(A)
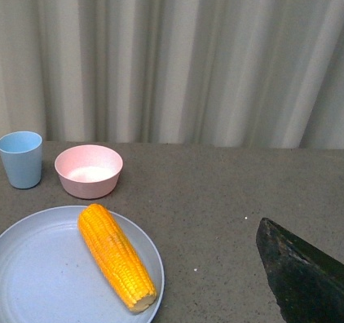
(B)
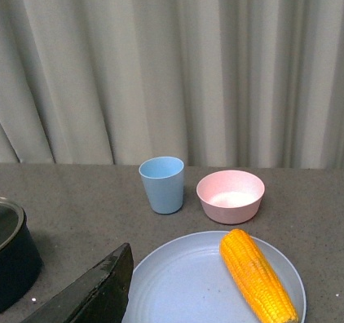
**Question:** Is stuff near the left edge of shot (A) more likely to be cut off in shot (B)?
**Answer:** no

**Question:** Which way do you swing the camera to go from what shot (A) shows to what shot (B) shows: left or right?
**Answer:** left

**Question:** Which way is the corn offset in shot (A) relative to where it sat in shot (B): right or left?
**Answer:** left

